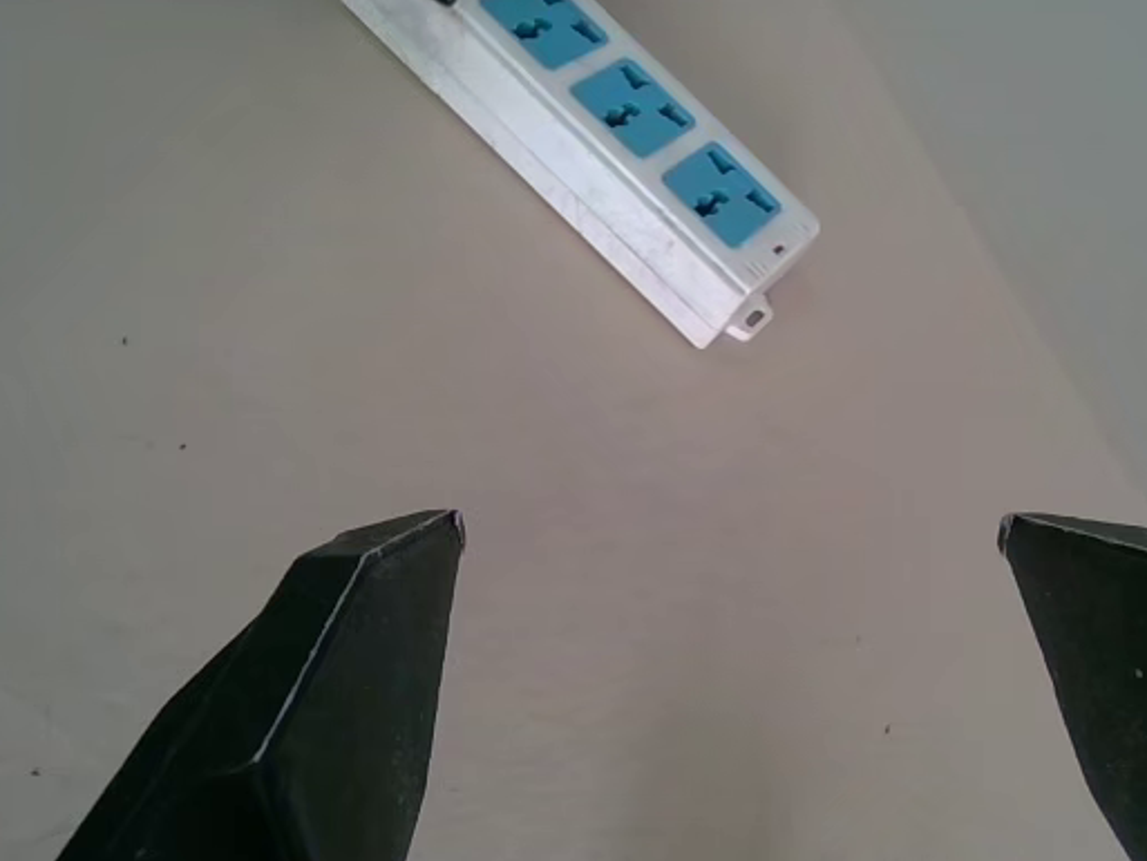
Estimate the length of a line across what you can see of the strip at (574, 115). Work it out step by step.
Actual span ≈ 5.9 cm
Endpoints: (520, 170), (641, 48)
Span in pixels = √((641 − 520)² + (170 − 48)²) = 172 px
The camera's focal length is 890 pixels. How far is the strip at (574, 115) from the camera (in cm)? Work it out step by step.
Depth = focal length × actual span / span in pixels = 890 × 5.9 / 172 = 30.5 cm
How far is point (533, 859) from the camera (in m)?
0.22
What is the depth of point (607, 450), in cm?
27.6
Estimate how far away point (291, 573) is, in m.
0.07
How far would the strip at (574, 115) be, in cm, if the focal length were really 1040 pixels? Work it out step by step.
Depth = focal length × actual span / span in pixels = 1040 × 5.9 / 172 = 35.7 cm
